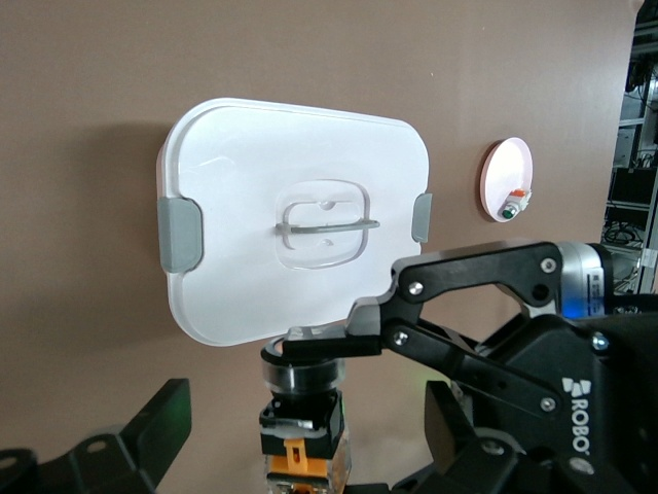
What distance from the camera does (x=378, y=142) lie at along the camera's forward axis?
45.5 cm

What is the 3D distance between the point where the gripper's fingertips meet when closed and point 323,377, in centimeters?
2.5

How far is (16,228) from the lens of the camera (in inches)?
15.73

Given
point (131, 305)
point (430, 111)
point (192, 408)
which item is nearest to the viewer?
point (131, 305)

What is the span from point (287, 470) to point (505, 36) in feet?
2.903

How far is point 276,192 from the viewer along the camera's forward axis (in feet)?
1.281

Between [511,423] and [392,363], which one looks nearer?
[511,423]

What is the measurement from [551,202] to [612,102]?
38.6 cm

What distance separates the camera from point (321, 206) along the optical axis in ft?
1.402

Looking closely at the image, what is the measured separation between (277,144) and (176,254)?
13.7 cm

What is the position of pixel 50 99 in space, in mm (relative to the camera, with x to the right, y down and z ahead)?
(-280, -151, 393)

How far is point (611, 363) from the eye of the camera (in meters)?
0.149

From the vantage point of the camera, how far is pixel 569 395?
15.3cm

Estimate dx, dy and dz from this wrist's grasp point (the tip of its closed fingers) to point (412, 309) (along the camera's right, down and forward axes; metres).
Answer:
(0.048, -0.036, 0.020)

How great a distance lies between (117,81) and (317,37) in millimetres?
269

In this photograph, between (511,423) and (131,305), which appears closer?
(511,423)

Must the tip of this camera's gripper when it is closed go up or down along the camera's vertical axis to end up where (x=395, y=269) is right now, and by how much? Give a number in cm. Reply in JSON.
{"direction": "up", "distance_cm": 5.4}

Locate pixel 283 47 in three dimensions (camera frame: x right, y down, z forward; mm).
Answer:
(-65, -268, 522)

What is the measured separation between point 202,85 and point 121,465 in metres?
0.465

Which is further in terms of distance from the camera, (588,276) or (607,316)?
(588,276)

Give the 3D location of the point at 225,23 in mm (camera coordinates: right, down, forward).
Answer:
(-128, -273, 473)

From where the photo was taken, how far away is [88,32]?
399 millimetres

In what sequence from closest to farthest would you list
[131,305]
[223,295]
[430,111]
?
[223,295] → [131,305] → [430,111]

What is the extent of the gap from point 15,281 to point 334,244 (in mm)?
334

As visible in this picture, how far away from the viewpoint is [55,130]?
0.400 m

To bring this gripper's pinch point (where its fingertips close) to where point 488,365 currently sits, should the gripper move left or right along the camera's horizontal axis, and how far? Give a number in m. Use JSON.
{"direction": "right", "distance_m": 0.075}

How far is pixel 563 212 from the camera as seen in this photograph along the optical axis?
110.6 cm
